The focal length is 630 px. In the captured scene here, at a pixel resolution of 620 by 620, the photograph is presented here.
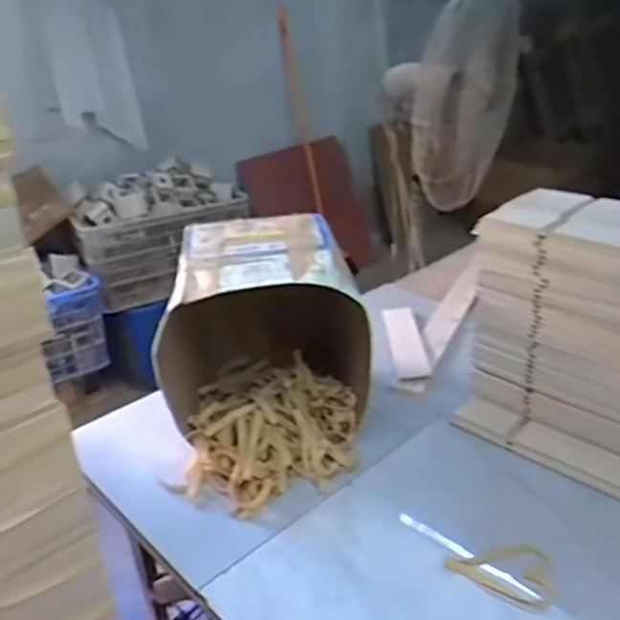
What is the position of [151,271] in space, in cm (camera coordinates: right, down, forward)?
(-55.6, -13.6, 221.0)

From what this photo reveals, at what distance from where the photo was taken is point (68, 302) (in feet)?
6.63

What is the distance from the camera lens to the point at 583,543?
2.463ft

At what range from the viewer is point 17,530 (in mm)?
486

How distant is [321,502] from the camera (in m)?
0.84

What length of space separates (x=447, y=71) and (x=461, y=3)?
0.14m

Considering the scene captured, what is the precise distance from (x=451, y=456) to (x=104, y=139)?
1883 mm

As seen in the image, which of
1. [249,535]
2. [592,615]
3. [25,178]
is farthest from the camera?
[25,178]

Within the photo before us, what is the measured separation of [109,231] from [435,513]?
1.61 m

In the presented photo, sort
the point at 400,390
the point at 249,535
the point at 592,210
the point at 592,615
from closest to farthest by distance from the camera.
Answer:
1. the point at 592,615
2. the point at 249,535
3. the point at 592,210
4. the point at 400,390

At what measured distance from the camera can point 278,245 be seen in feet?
2.97

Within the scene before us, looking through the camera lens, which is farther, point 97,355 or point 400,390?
point 97,355

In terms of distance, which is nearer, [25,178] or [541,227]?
[541,227]

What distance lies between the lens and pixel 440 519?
78.6 centimetres

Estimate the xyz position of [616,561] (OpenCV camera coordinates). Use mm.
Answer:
(354, 290, 727)

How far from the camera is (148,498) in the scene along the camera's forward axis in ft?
2.77

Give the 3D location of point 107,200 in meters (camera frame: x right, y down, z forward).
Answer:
(-0.688, -0.373, 2.141)

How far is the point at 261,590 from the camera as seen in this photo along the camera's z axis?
28.04 inches

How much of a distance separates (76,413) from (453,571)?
1.83 metres

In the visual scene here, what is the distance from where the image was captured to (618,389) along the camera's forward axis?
0.83 metres

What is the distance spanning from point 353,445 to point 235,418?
17.6cm

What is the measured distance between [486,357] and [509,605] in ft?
1.23

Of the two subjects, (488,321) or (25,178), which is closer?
(488,321)
